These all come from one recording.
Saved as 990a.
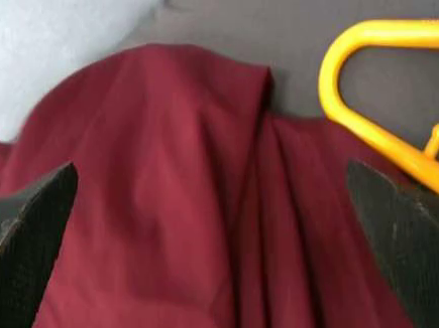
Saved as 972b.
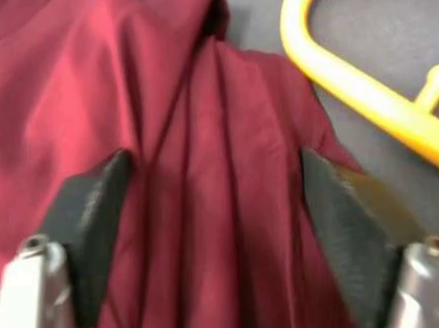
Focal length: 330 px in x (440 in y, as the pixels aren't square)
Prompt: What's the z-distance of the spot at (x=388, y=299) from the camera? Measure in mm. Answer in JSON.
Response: {"value_mm": 94}

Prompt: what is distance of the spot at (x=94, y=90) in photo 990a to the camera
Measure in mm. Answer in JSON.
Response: {"value_mm": 273}

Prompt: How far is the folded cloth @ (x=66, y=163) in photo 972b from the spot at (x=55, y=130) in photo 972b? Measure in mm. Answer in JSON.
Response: {"value_mm": 16}

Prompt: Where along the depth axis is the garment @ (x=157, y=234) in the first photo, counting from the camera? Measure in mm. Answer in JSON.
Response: {"value_mm": 209}

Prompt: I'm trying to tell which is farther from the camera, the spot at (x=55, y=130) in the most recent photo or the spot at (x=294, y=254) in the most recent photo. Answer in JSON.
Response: {"value": "spot at (x=55, y=130) in the most recent photo"}

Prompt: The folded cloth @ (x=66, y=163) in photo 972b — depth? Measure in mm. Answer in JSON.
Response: {"value_mm": 144}

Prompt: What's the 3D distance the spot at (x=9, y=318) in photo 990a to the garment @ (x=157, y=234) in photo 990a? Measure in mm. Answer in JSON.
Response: {"value_mm": 134}

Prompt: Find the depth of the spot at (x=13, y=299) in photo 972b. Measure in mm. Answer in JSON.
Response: {"value_mm": 68}

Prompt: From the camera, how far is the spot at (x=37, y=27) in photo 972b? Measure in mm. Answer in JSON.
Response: {"value_mm": 188}

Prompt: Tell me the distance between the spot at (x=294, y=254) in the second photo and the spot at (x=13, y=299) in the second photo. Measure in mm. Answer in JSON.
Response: {"value_mm": 95}

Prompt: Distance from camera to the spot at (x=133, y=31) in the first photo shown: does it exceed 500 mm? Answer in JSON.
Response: {"value": false}

